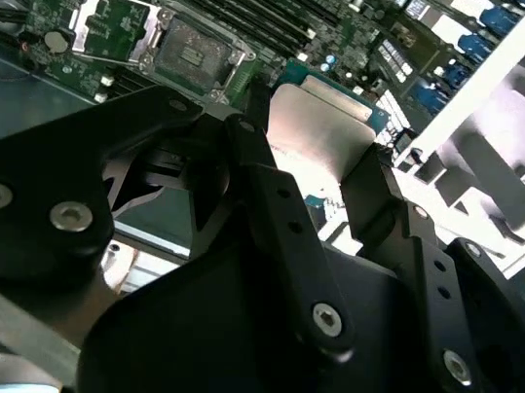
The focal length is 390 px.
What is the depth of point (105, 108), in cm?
9.0
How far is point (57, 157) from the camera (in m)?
0.072
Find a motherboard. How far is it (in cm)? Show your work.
Position in the image: (201, 11)
Endpoints: (28, 16), (396, 16)
Apparent size = 396 − 28 = 368 px
Actual size ≈ 33.2 cm
Depth = focal length × actual size / apparent size = 390 × 33.2 / 368 = 35.2 cm
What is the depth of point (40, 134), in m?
0.075
